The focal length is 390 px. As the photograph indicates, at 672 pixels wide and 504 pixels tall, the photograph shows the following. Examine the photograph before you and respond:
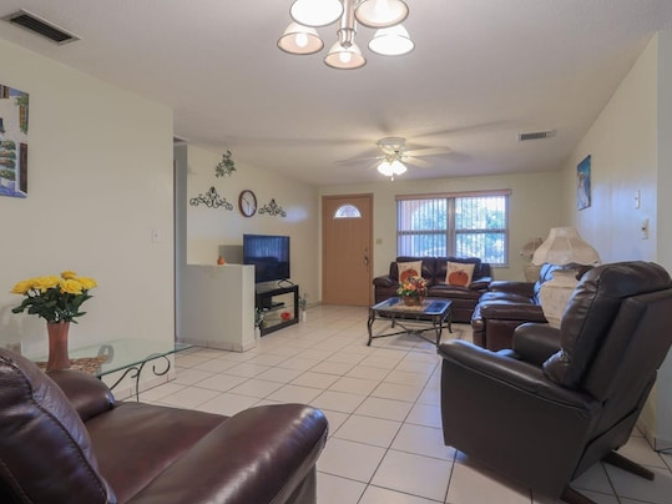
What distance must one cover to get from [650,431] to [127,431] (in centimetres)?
261

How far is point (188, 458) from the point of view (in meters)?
0.92

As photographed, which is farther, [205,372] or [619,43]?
[205,372]

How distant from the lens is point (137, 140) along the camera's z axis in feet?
9.86

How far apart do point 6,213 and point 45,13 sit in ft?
3.57

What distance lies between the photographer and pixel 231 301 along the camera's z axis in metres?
4.13

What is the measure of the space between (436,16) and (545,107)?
1.82 metres

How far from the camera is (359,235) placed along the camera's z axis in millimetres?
7221

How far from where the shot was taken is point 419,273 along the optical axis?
20.5 feet

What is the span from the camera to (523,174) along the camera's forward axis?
6191 millimetres

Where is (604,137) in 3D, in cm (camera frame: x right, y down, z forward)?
(225, -96, 328)

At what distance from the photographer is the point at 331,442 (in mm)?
2173

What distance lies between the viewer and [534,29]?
209cm

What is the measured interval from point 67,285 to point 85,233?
0.68m

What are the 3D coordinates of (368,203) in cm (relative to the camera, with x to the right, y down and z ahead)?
(60, -88, 716)

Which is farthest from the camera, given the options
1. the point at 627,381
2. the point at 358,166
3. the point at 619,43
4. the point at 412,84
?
the point at 358,166

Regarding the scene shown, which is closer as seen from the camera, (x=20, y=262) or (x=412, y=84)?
(x=20, y=262)

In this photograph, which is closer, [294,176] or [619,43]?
[619,43]

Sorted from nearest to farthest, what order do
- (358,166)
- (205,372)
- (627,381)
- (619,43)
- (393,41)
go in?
1. (627,381)
2. (393,41)
3. (619,43)
4. (205,372)
5. (358,166)

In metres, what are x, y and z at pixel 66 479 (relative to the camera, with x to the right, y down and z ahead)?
(-0.47, 0.39, 0.67)

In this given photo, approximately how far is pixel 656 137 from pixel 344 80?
6.15 ft

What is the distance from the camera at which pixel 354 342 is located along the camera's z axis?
4388 mm

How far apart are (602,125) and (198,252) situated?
166 inches
